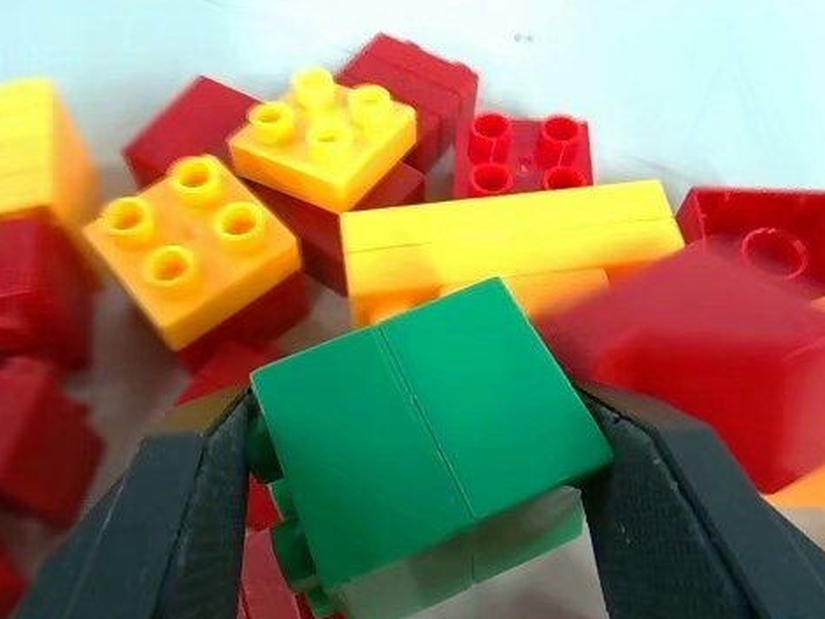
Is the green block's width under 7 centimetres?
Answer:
yes
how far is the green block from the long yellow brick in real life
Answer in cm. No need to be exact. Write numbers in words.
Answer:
six centimetres
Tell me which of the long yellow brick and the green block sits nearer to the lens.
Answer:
the green block
